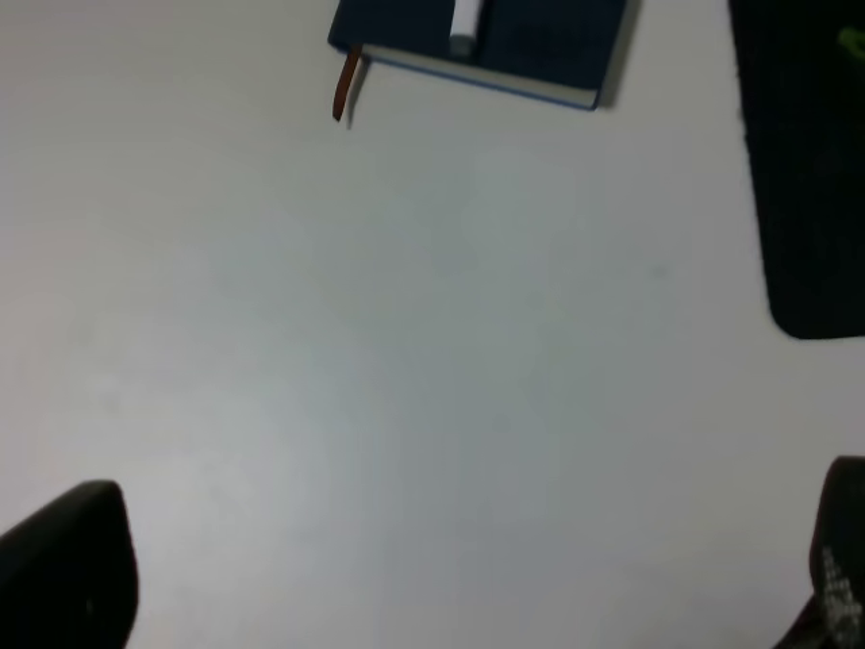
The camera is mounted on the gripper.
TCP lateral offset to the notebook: right: 53 mm
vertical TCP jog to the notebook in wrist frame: up: 44 mm
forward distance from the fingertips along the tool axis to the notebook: 367 mm
